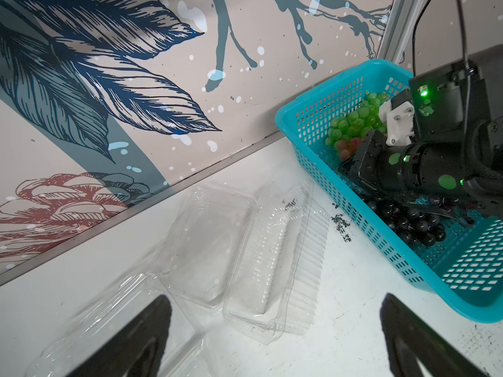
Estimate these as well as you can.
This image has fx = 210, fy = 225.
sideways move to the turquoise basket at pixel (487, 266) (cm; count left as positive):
-25.2
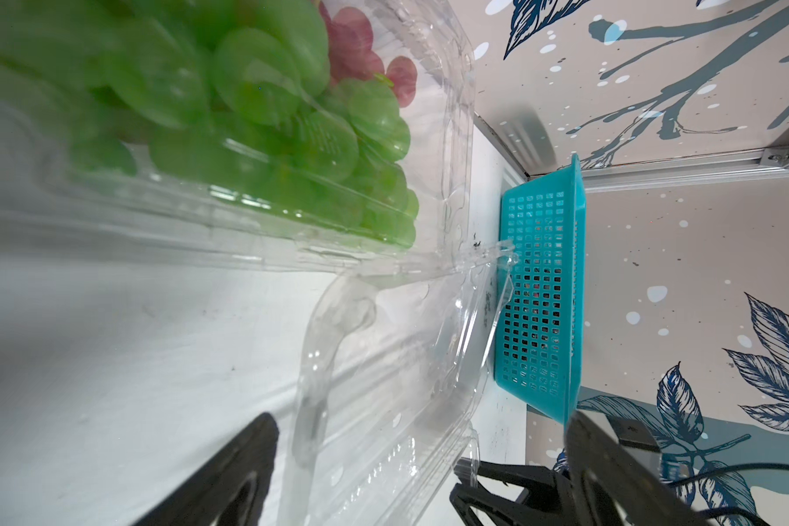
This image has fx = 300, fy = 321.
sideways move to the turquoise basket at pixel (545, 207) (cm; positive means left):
-17.4
